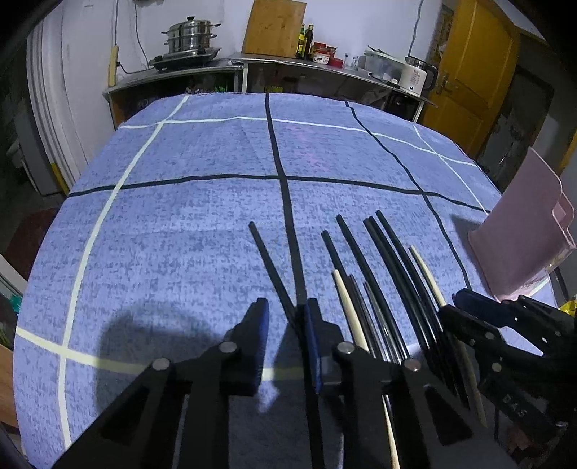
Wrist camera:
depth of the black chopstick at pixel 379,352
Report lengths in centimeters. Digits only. 11.6
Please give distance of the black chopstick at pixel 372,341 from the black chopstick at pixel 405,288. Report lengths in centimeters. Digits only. 5.1
